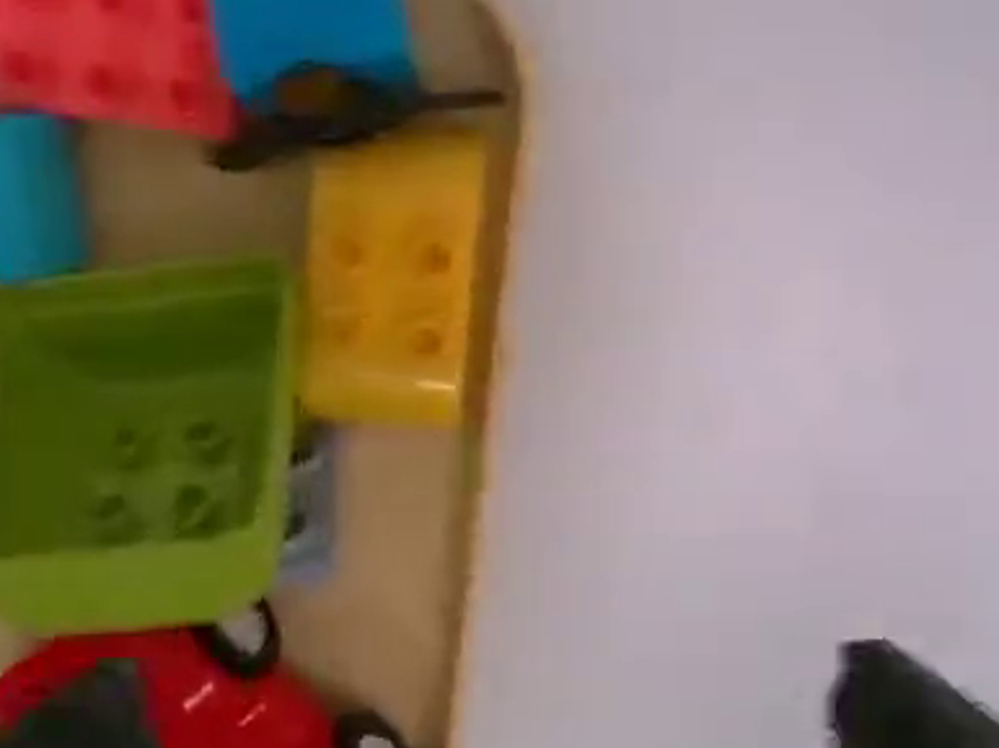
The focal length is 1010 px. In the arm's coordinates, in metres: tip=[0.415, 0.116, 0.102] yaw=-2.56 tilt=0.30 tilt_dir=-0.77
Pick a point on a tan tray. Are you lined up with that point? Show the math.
Tan tray: at (464, 472)
Where the gripper would land: (532, 404)
Gap right in the image ≈ -0.014 m
Gap up in the image ≈ -0.015 m
Image right, in the arm's axes = (cos(yaw), sin(yaw)) = (cos(-2.56), sin(-2.56)) = (-0.836, -0.549)
Image up, in the arm's axes = (-sin(yaw), cos(yaw)) = (0.549, -0.836)
Move = gap right · image right + gap up · image up = -0.014 · (-0.836, -0.549) + (-0.015) · (0.549, -0.836) = (0.003, 0.020) m
Target = tip + move = (0.415, 0.116) + (0.003, 0.020) = (0.418, 0.136) m
Length of the move = √(0.003² + 0.020²) = 0.02022 m
Lined up (within 0.02 m)? 0.02022 ≥ 0.02, so no
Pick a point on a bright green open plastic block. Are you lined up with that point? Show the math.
Bright green open plastic block: at (107, 441)
Where the gripper would land: (532, 404)
Gap right in the image ≈ -0.079 m
Gap up in the image ≈ -0.001 m
Image right, in the arm's axes = (cos(yaw), sin(yaw)) = (cos(-2.56), sin(-2.56)) = (-0.836, -0.549)
Image up, in the arm's axes = (-sin(yaw), cos(yaw)) = (0.549, -0.836)
Move = gap right · image right + gap up · image up = -0.079 · (-0.836, -0.549) + (-0.001) · (0.549, -0.836) = (0.065, 0.044) m
Target = tip + move = (0.415, 0.116) + (0.065, 0.044) = (0.480, 0.160) m
Length of the move = √(0.065² + 0.044²) = 0.078 m
Lined up (within 0.02 m)? 0.078 ≥ 0.02, so no
